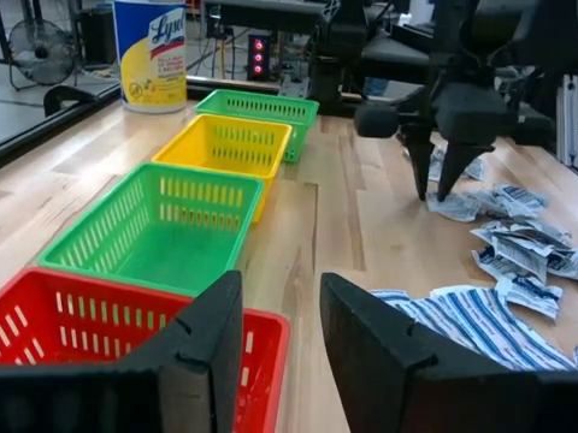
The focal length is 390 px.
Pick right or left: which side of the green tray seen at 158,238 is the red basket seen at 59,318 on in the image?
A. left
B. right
A
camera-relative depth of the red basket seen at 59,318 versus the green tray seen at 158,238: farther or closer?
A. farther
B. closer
B
